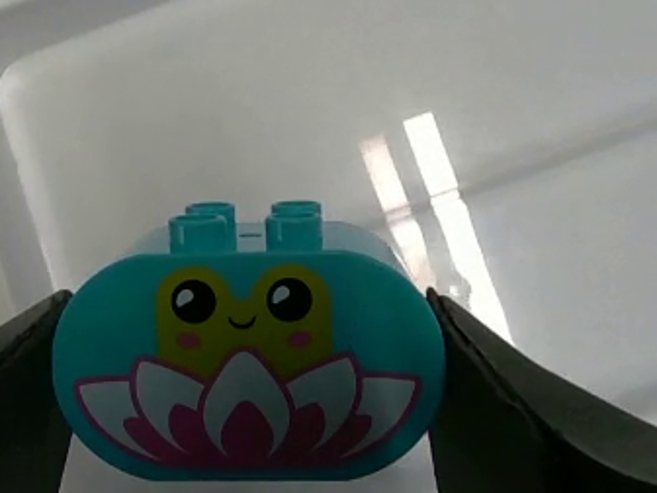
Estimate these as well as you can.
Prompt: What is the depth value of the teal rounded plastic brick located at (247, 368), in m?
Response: 0.121

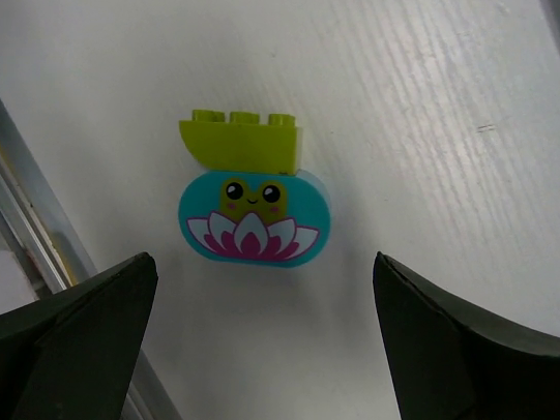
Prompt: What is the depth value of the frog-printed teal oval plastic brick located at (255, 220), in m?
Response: 0.165

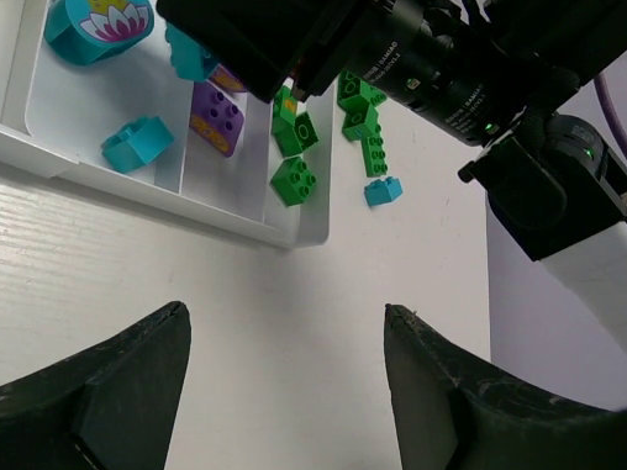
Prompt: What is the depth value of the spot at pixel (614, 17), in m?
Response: 0.238

